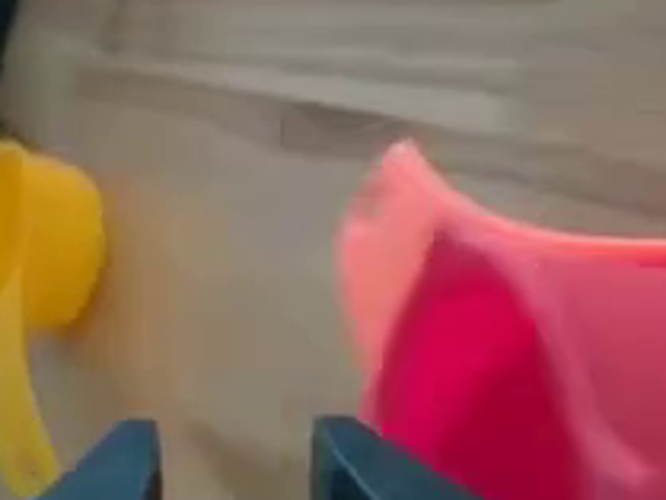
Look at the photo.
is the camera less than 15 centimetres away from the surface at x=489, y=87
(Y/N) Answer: N
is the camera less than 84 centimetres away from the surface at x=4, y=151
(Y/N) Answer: Y
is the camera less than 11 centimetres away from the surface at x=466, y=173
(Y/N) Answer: N
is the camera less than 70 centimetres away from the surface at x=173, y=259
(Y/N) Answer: Y
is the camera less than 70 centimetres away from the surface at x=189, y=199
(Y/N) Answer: Y
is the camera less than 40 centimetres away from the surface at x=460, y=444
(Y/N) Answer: Y
